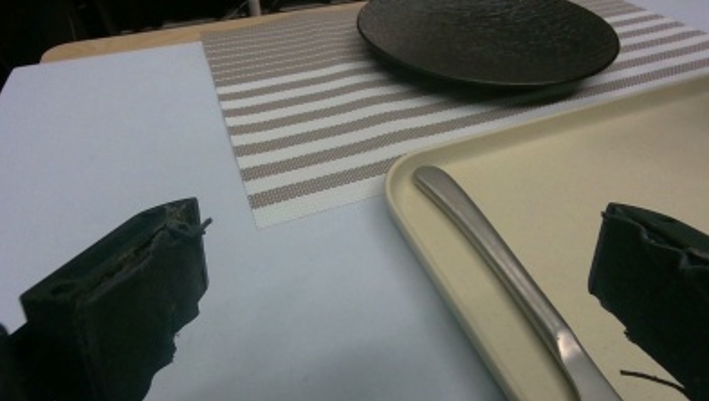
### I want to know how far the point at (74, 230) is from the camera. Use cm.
around 19.8 centimeters

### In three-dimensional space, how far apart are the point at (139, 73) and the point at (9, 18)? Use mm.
around 1034 millimeters

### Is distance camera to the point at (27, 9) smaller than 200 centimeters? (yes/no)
yes

